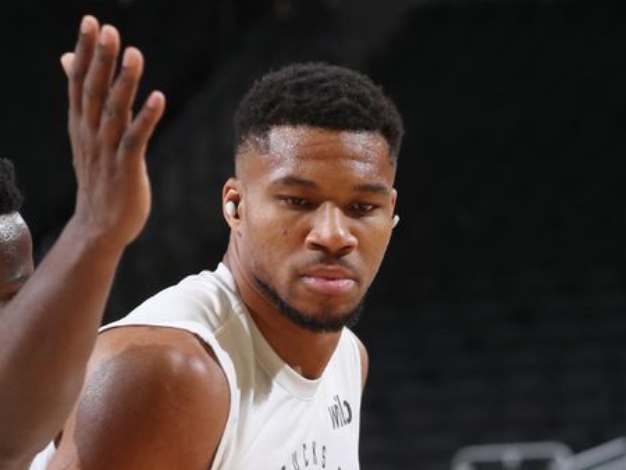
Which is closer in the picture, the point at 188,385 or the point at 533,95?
the point at 188,385

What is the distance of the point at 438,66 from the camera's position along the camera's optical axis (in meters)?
27.4

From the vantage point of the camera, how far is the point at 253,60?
94.4ft

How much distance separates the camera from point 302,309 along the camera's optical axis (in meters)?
5.22

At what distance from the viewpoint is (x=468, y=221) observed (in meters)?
23.9

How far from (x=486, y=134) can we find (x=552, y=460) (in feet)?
23.9

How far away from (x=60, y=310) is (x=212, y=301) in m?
2.01

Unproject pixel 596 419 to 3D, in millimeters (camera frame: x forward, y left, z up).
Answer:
(19652, -1702, -1108)

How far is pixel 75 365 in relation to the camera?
3387 mm

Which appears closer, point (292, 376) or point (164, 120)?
point (292, 376)

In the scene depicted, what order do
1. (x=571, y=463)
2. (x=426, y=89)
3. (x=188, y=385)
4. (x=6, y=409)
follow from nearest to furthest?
(x=6, y=409), (x=188, y=385), (x=571, y=463), (x=426, y=89)

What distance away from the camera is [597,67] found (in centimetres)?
2636

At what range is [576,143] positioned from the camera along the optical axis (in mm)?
24828

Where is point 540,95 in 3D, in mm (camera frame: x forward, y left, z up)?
(26236, -1826, 1122)

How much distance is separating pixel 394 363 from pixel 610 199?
8.79 ft

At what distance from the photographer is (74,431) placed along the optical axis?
476 cm

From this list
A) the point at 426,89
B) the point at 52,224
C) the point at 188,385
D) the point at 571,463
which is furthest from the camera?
the point at 426,89

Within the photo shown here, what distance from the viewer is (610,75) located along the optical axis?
85.9 ft

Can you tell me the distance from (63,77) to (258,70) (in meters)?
2.72

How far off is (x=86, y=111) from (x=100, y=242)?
0.46ft

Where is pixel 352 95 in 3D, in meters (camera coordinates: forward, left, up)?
(5.38, -0.07, 0.23)

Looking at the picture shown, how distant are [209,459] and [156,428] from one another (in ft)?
0.75

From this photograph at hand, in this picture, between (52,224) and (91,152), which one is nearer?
(91,152)
